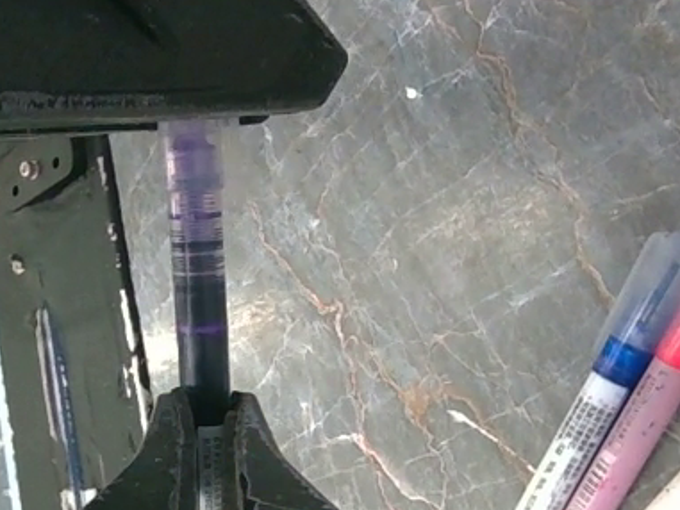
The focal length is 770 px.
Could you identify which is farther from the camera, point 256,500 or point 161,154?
point 161,154

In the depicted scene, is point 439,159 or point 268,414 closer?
point 439,159

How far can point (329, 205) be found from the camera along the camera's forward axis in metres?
0.294

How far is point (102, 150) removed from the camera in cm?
37.6

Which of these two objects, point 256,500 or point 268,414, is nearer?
point 256,500

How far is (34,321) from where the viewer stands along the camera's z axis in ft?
1.296

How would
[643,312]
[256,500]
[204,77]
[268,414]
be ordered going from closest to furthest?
[256,500]
[204,77]
[643,312]
[268,414]

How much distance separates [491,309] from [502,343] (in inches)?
0.44

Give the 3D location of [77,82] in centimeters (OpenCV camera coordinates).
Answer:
(-3.8, -2.5, 11.0)

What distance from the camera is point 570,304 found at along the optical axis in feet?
0.787

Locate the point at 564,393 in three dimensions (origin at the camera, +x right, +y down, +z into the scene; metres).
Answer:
(0.066, 0.042, 0.239)

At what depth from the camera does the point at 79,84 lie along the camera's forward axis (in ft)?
0.363

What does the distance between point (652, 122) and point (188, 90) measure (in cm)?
15.3

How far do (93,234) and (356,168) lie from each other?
15.6 cm

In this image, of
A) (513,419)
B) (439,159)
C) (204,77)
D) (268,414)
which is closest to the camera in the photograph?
(204,77)

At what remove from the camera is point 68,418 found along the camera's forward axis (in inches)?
14.90

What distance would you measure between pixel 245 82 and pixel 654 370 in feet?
0.464

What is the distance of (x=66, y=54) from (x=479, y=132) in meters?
0.172

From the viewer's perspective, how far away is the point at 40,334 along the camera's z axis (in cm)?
39.1

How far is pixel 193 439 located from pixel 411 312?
0.164 m

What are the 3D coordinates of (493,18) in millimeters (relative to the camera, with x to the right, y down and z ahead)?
(47, -74, 261)

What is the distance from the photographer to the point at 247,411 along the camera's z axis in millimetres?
129

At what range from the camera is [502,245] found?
25.3 cm
